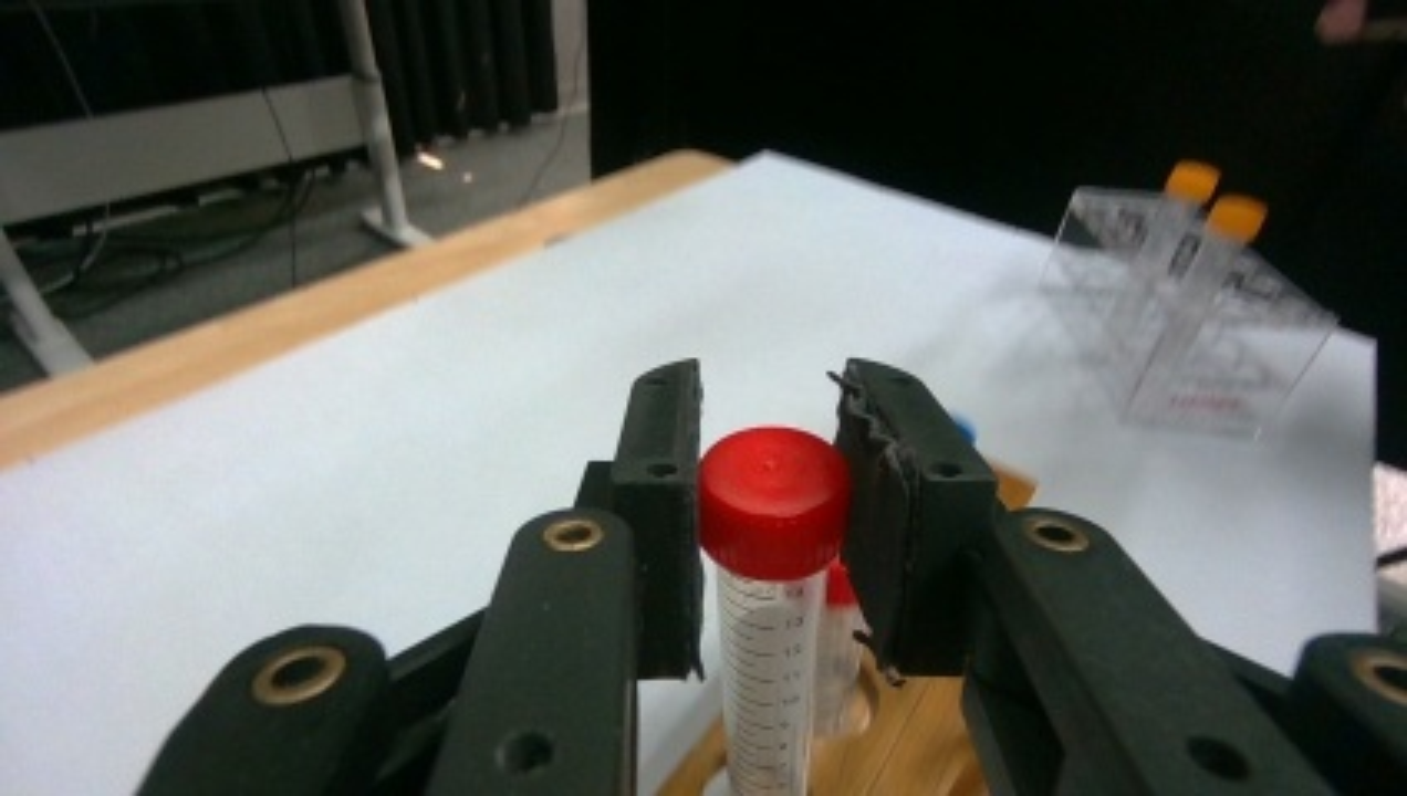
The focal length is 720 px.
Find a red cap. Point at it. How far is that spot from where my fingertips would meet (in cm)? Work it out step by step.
Where the fingertips would meet: pixel (764, 447), depth ≈ 11.4 cm
Red cap: pixel (774, 475), depth ≈ 9.0 cm
Forward = object depth − fingertip depth = 9.0 − 11.4 = -2.4 cm
Right of the fingertips ≈ -0.1 cm
Down from the fingertips ≈ 0.2 cm
Total distance = √(forward² + right² + down²) = √((-2.4)² + (-0.1)² + 0.2²) = 2.4 cm
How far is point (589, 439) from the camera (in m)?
0.36
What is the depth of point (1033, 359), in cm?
44.5
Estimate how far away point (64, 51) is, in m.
1.51
